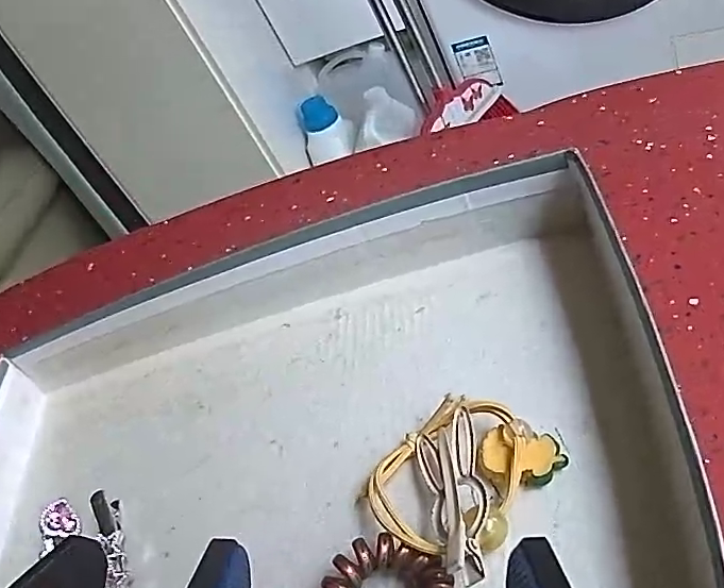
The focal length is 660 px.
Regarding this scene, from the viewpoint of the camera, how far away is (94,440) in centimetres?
28.1

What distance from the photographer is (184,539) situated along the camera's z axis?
220 mm

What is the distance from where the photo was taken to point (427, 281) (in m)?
0.259

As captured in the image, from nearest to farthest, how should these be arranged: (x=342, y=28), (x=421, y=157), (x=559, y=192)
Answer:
(x=559, y=192), (x=421, y=157), (x=342, y=28)

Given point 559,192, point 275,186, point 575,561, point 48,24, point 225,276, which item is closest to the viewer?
point 575,561

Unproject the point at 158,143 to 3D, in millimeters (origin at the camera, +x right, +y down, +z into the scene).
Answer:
(-314, -242, 972)

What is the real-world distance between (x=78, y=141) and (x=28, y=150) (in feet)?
0.391

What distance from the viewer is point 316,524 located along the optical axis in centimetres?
20.2

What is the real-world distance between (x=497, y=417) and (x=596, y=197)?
0.080 metres

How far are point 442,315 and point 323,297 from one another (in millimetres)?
58

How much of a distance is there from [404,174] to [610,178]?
0.350 feet

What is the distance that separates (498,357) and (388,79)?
104.8 centimetres

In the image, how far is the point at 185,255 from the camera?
365 mm

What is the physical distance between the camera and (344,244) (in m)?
0.260

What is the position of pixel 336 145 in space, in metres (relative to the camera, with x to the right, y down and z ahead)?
(-0.045, -0.264, 1.139)

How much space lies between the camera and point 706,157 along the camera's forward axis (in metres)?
0.249

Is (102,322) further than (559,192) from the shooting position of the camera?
Yes

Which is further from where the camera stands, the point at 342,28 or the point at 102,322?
the point at 342,28

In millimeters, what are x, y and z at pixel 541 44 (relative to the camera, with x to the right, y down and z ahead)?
(315, -457, 1087)

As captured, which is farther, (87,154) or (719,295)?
(87,154)

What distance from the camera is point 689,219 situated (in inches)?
9.05

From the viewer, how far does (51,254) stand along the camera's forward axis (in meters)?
1.016

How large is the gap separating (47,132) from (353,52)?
572 millimetres
